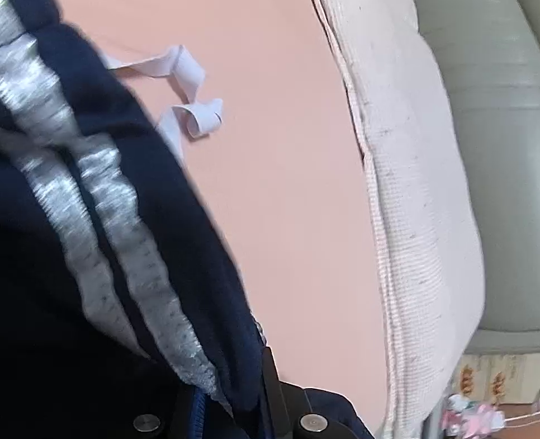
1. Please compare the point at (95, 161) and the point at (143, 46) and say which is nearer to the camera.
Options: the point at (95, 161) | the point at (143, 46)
the point at (95, 161)
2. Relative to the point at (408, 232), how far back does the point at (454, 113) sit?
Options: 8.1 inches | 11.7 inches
11.7 inches
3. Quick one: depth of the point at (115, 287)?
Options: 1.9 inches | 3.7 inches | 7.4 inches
3.7 inches
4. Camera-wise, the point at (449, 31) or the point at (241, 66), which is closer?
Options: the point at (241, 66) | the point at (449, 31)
the point at (241, 66)
